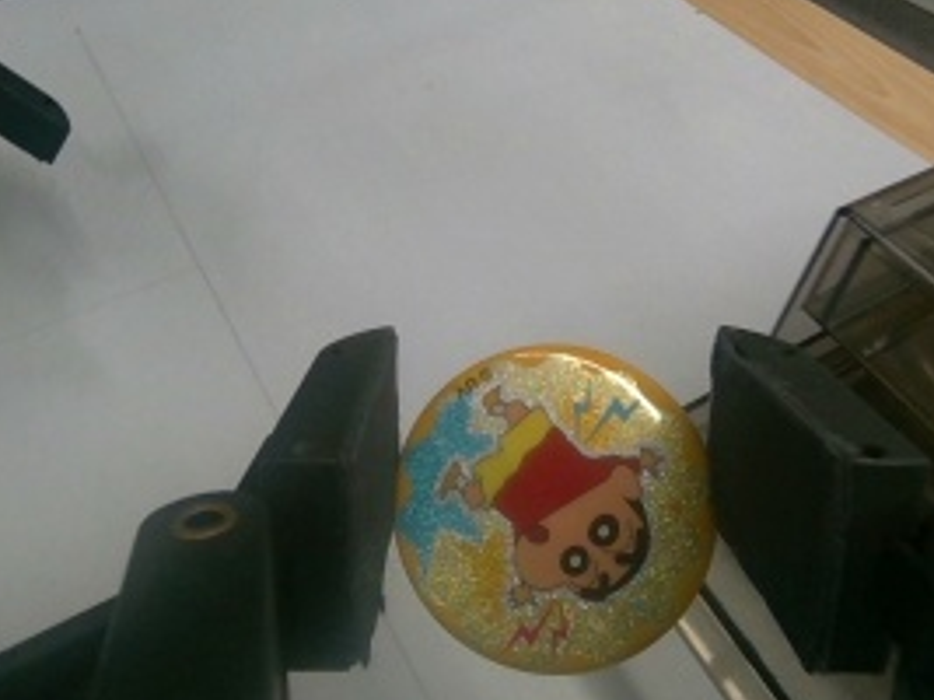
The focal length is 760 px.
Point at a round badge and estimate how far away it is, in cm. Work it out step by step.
Location: (554, 502)
Edge pixels: (554, 348), (554, 670)
Size in pixels = 670 - 348 = 322 px
Physical size: about 3.5 cm
Distance = focal length * physical size / size in pixels = 760 * 3.5 / 322 = 8.3 cm
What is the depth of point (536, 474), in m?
0.085
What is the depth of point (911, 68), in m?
0.419
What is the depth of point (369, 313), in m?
0.277
